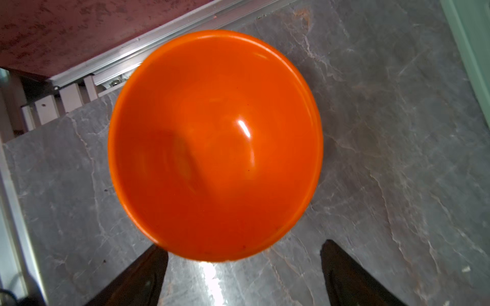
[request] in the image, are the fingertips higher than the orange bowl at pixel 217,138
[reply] no
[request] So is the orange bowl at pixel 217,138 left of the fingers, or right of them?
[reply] left
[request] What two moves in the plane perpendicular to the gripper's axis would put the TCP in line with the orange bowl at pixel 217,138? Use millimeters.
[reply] left by 20, up by 36
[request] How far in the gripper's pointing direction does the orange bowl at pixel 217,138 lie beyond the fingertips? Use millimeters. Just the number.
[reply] 62
